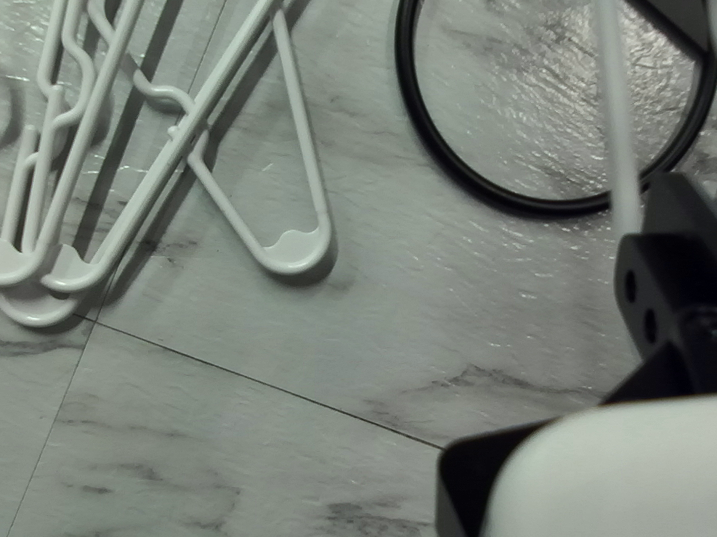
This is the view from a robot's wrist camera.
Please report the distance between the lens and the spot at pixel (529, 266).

0.372 m

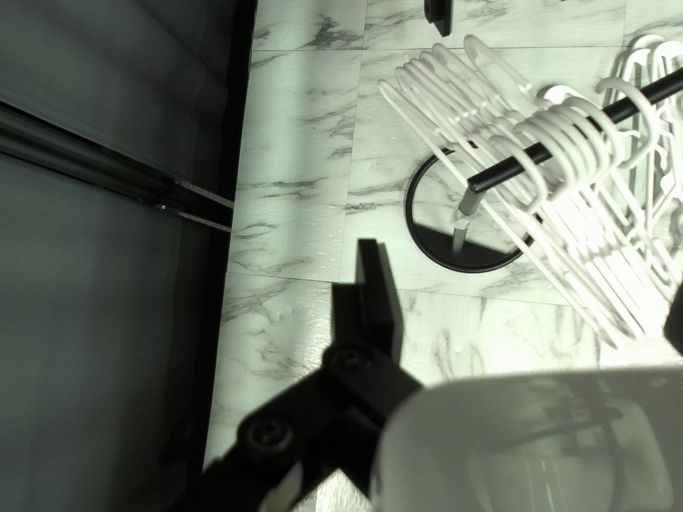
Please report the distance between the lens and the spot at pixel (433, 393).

0.082 m

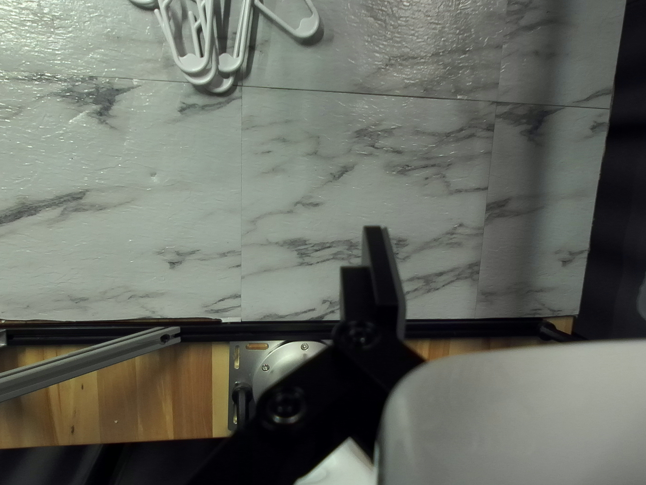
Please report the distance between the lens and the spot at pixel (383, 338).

0.102 m

